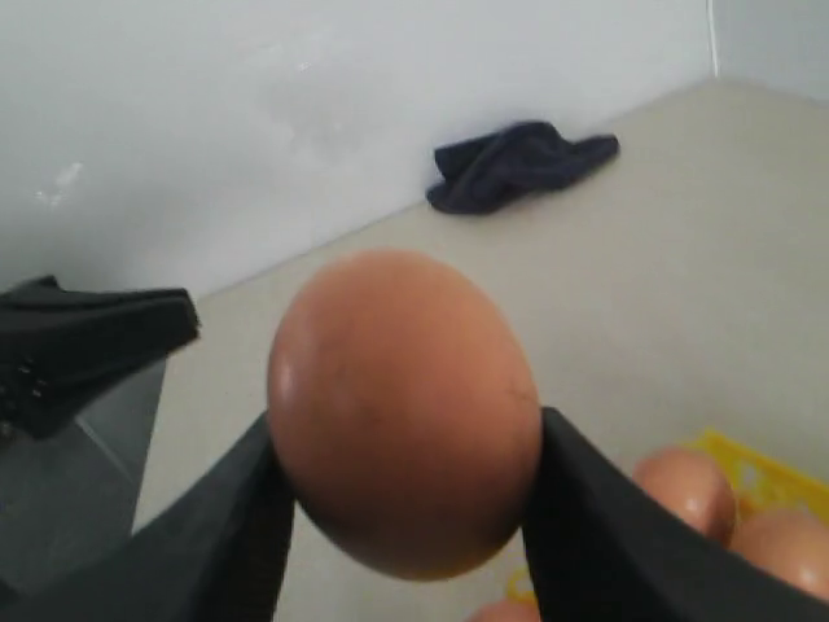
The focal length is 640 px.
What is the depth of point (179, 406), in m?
0.589
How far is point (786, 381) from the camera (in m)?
0.378
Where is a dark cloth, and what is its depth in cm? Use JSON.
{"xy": [518, 161], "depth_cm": 67.9}
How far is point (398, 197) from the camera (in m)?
0.758
